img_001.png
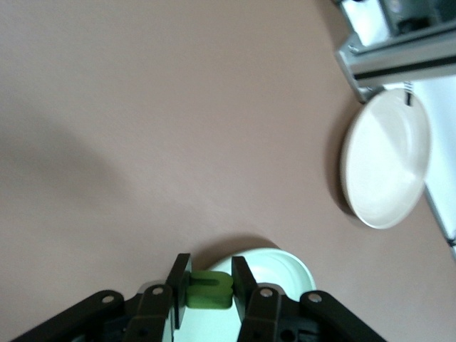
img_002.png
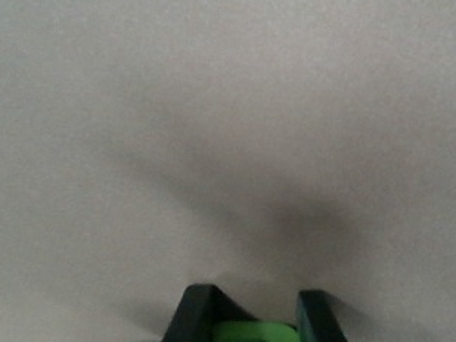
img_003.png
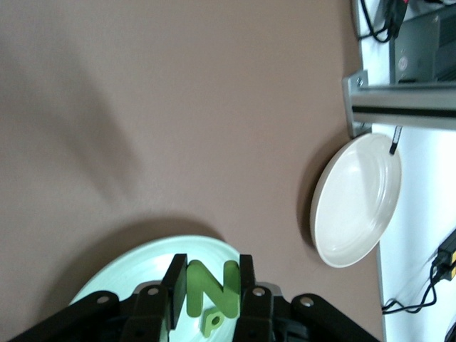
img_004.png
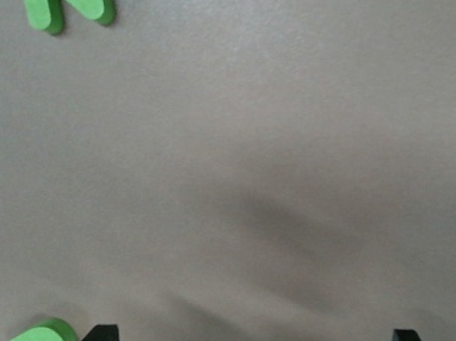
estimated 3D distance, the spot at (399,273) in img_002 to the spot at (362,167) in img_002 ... 31 millimetres
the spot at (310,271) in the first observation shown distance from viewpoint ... 374 millimetres
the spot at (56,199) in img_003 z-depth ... 206 millimetres
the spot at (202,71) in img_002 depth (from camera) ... 145 millimetres
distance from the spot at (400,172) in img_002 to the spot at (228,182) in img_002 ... 45 millimetres
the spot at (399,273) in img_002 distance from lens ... 150 millimetres
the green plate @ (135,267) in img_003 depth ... 244 millimetres
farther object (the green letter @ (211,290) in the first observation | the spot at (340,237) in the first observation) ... the spot at (340,237) in the first observation
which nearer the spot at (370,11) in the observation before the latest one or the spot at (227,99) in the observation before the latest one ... the spot at (227,99) in the observation before the latest one
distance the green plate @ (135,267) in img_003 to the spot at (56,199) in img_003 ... 88 millimetres
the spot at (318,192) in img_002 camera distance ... 148 millimetres
